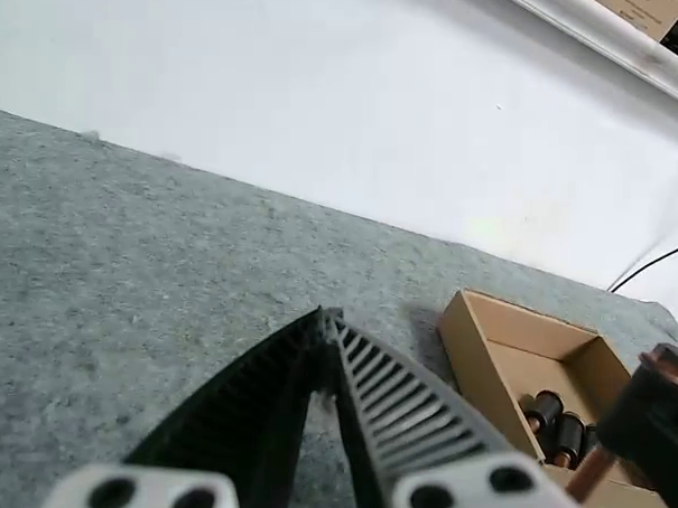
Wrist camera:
The surface at x=577, y=280 or the surface at x=285, y=413, which one's closer? Answer in JSON.
=> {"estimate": "surface at x=285, y=413"}
The surface at x=306, y=170 or the surface at x=140, y=368, which one's closer? Answer in JSON.
=> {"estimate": "surface at x=140, y=368"}
The surface at x=87, y=414 or the surface at x=174, y=20, which one's closer? Answer in JSON.
=> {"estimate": "surface at x=87, y=414"}
